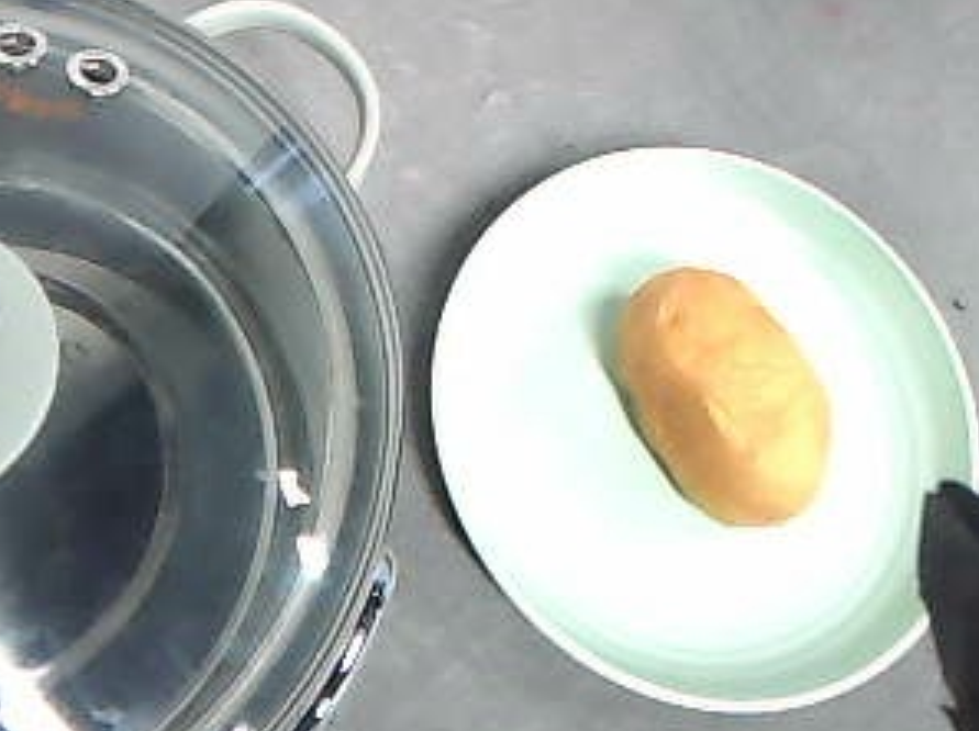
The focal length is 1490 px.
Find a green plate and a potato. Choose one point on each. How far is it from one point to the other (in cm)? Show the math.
Green plate: pixel (707, 617), depth ≈ 52.7 cm
Potato: pixel (730, 403), depth ≈ 50.9 cm
Offset across the image ≈ 7.8 cm
Depth offset = 52.7 − 50.9 = 1.8 cm
Total distance = √(offset across the image² + depth offset²) = √(7.8² + 1.8²) = 8.0 cm
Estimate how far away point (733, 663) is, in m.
0.519
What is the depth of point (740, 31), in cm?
63.8
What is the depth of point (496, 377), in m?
0.545
